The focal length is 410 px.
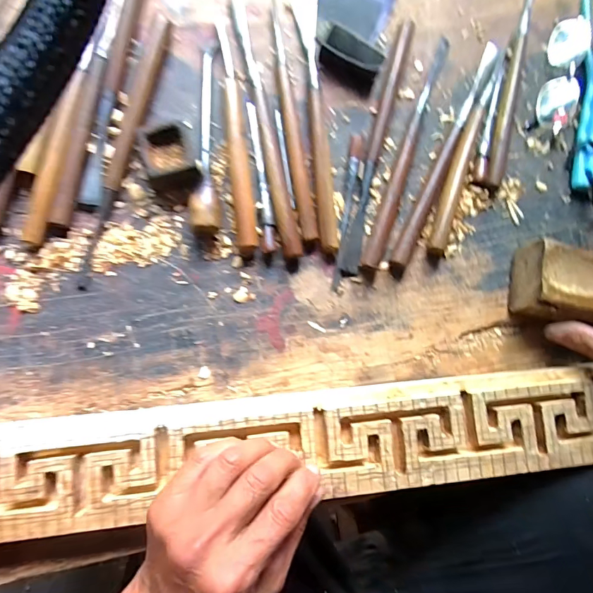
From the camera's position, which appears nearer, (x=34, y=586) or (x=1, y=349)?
(x=1, y=349)

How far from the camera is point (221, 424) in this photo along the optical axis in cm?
32.0

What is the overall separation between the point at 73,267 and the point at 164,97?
0.586ft

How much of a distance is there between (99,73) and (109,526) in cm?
38.4

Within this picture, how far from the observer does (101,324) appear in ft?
1.154

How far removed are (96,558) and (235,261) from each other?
0.886 ft

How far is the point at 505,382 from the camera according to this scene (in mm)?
358

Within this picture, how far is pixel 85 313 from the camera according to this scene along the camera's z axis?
35.1cm

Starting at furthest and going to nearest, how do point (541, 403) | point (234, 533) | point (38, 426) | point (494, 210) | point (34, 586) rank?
point (34, 586) → point (494, 210) → point (541, 403) → point (38, 426) → point (234, 533)

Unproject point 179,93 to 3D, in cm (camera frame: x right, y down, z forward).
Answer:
(-11.0, -19.2, 38.4)

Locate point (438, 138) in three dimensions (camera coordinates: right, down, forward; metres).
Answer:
(0.143, -0.160, 0.410)

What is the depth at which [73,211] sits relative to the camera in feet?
1.172

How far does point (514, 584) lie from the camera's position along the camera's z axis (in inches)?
14.31

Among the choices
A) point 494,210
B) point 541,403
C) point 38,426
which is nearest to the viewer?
point 38,426

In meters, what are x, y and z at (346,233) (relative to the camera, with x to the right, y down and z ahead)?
(0.047, -0.059, 0.380)

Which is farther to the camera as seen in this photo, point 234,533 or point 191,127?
point 191,127

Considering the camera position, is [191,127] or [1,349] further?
[191,127]

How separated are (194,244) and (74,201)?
0.109 m

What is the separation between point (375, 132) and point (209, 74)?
16.7 centimetres

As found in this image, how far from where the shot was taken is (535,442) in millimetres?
349

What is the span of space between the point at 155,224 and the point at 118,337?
0.105m

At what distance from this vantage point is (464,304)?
1.272 feet

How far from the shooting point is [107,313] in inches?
13.92
